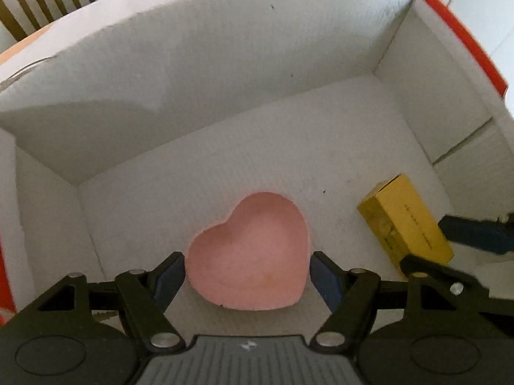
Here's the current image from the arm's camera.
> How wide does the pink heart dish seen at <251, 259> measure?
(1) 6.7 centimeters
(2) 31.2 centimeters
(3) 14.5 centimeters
1
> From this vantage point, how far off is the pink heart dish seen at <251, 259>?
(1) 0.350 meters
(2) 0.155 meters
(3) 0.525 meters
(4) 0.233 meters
2
